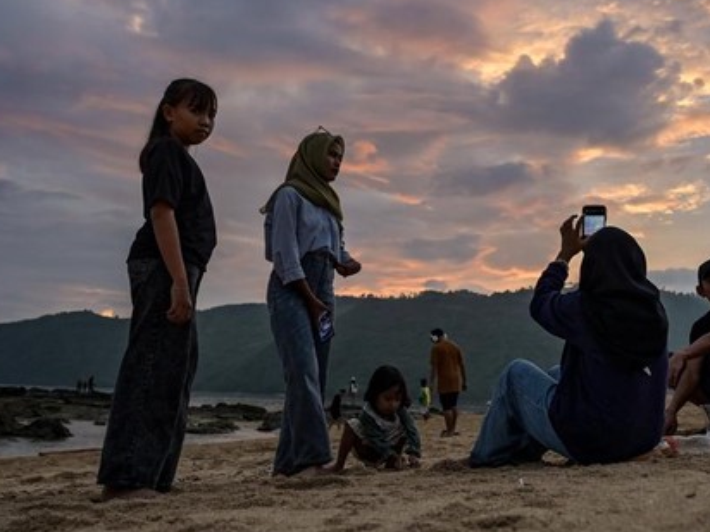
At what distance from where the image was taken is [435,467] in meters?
4.47

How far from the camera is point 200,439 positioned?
15.3 meters

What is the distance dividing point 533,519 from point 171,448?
2171 millimetres

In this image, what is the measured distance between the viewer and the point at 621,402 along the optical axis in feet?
11.7

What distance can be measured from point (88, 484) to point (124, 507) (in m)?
2.68

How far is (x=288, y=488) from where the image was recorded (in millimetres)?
3744

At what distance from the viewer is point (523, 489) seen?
9.75ft

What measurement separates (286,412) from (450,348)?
8245mm

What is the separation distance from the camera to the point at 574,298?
3.59m

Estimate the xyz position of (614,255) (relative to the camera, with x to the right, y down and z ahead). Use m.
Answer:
(1.25, -0.05, 3.45)

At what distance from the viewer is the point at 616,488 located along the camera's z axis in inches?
108

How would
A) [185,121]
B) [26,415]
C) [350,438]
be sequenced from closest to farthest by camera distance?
[185,121] → [350,438] → [26,415]

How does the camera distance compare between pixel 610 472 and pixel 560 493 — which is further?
pixel 610 472

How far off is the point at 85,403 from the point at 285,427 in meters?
32.9

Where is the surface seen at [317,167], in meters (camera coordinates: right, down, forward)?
(-0.24, -0.64, 4.76)

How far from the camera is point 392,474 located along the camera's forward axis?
14.3ft

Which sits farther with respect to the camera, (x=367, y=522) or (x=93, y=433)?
(x=93, y=433)

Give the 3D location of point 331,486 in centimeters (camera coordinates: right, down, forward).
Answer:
(-12, 112, 373)

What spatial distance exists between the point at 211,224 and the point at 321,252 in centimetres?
87

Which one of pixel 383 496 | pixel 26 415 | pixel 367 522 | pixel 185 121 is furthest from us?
pixel 26 415

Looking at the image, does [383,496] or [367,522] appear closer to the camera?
[367,522]

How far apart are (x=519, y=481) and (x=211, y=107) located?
2.53 m

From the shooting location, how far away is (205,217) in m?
4.00
